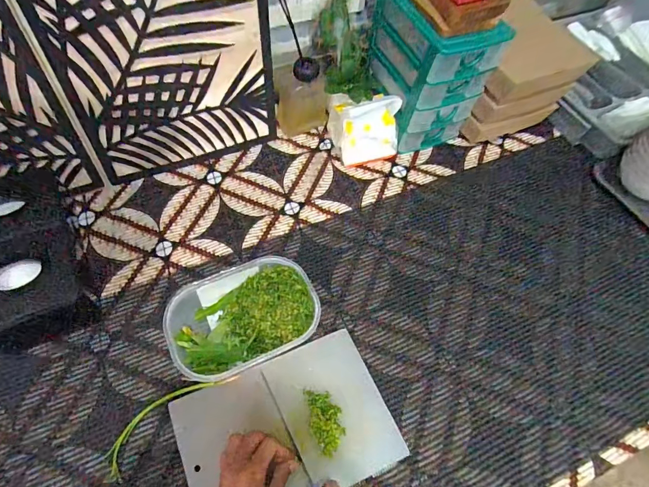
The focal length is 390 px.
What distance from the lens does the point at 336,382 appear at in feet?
1.634

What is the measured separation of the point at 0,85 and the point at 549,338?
80.9 centimetres

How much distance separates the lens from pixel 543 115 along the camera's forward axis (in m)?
0.796

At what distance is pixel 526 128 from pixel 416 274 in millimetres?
425

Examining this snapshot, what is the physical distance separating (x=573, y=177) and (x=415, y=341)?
1.534ft

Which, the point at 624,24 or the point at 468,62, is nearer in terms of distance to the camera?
the point at 468,62

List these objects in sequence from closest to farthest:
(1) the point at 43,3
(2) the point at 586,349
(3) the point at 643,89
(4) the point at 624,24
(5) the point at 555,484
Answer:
1. (1) the point at 43,3
2. (5) the point at 555,484
3. (2) the point at 586,349
4. (3) the point at 643,89
5. (4) the point at 624,24

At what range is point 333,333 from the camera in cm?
53.9

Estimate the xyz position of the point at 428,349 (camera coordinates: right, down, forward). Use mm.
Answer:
(141, 146, 552)

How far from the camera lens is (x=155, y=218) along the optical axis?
0.619 meters

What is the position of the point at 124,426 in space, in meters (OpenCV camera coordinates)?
(-0.243, 0.222, 0.459)

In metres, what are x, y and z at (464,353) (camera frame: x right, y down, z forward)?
(0.191, 0.152, 0.556)

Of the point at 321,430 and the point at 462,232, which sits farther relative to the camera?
the point at 462,232

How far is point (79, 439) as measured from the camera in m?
0.451

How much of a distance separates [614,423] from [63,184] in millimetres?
844

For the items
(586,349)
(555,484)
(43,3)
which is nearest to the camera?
(43,3)

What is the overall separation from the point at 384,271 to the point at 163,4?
478 mm

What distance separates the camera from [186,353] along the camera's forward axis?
478mm

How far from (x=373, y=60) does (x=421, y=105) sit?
150 mm

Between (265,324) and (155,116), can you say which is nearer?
(265,324)

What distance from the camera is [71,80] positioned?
0.505 meters

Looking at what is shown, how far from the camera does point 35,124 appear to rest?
0.521 meters

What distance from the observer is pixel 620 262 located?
0.662m
